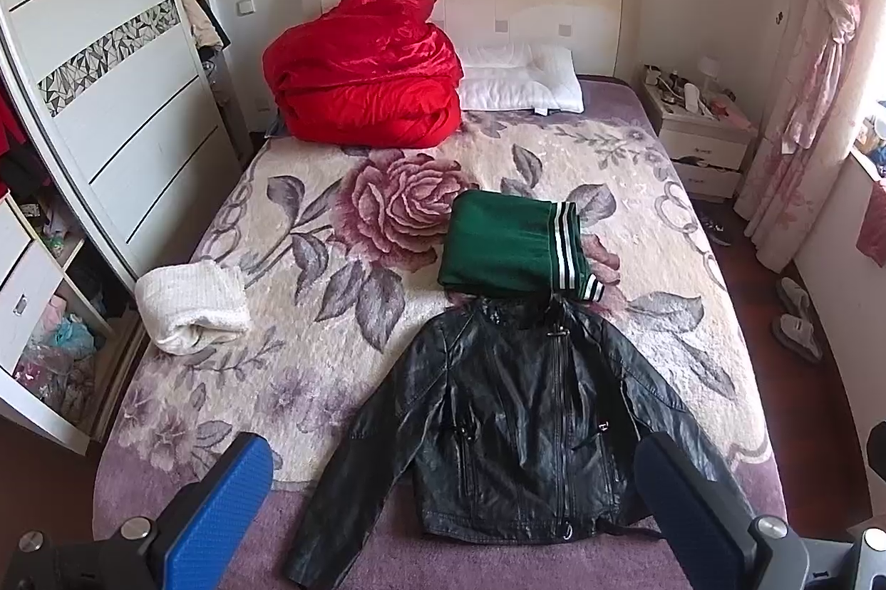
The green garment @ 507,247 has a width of 12 in.
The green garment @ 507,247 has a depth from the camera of 36 in.
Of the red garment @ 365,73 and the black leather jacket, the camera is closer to the black leather jacket.
